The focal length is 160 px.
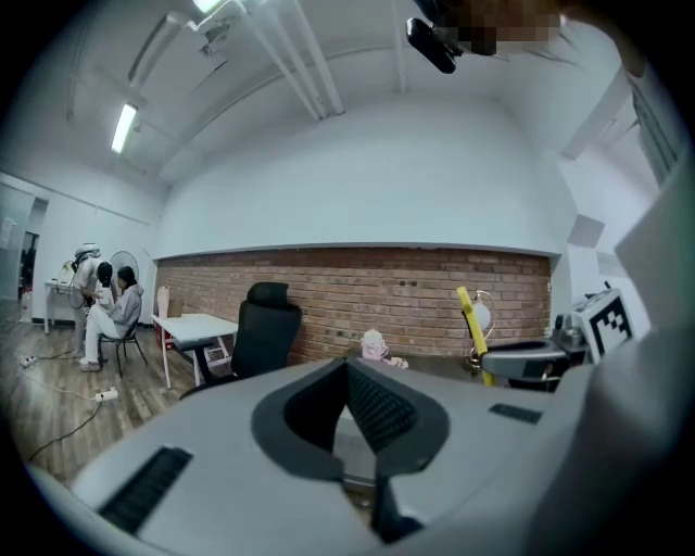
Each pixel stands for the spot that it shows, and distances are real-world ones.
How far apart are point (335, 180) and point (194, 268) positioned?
6.604ft

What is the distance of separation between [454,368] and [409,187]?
1067 millimetres

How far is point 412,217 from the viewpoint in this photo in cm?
88.9

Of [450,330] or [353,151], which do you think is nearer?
[450,330]

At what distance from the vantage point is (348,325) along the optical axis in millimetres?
1041

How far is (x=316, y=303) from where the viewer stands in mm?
1122

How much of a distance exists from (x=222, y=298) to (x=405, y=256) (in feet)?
5.59

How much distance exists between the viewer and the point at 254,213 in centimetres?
124.3

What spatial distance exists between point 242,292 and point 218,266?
517mm

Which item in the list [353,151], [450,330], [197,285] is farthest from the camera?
[197,285]

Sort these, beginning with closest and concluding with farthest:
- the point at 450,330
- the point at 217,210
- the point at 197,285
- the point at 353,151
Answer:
the point at 450,330 → the point at 353,151 → the point at 217,210 → the point at 197,285

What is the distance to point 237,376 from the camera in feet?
3.08

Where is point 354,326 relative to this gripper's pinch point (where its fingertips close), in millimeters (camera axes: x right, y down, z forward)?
(45, 263, 918)

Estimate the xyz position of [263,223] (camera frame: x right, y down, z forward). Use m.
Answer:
(-0.664, -0.435, 1.196)

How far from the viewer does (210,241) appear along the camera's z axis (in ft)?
4.61

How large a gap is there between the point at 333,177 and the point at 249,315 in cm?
116.4

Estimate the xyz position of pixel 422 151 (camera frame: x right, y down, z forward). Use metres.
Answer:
(0.536, -0.882, 0.917)

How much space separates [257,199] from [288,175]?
341mm

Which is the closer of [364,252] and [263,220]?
[364,252]

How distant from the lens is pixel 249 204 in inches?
50.56

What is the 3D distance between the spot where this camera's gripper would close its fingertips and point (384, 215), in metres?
0.95

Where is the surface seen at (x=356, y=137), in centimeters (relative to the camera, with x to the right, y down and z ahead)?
(8.4, -112.7, 107.8)

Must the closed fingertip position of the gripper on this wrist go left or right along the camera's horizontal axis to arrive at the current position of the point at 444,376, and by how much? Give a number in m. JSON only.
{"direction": "right", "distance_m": 0.442}

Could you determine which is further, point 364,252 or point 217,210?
point 217,210

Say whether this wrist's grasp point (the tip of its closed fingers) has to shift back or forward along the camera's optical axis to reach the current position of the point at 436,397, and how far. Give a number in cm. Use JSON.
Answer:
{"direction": "back", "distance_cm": 6.0}

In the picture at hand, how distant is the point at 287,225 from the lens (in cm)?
112.1

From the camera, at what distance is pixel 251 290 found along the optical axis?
107.7 centimetres
